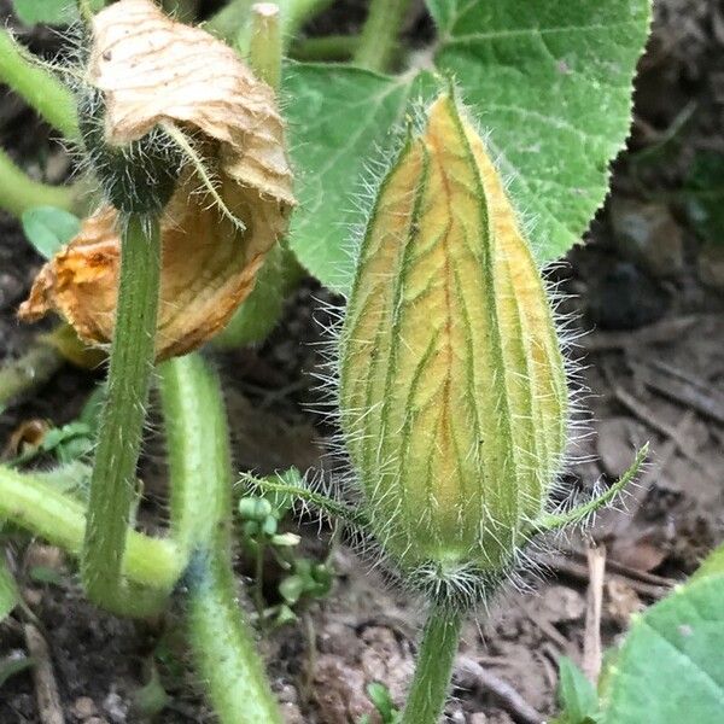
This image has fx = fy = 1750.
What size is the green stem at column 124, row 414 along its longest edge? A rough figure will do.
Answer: About 5 cm
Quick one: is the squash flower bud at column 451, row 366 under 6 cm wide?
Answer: Yes
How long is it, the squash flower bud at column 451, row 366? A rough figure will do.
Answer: About 6 cm
